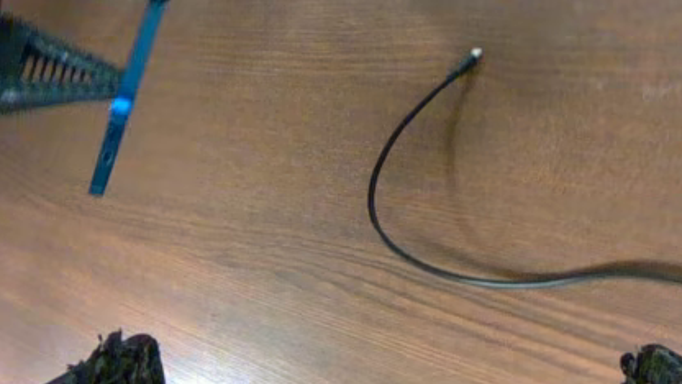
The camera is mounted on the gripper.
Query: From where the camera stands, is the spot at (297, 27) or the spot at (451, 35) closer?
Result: the spot at (451, 35)
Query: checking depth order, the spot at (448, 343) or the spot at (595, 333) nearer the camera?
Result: the spot at (595, 333)
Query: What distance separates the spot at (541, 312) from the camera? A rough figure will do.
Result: 30 cm
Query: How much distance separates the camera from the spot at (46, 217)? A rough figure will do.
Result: 62 cm
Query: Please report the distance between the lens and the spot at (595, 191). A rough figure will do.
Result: 30 cm
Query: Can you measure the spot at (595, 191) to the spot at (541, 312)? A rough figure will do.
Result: 8 cm
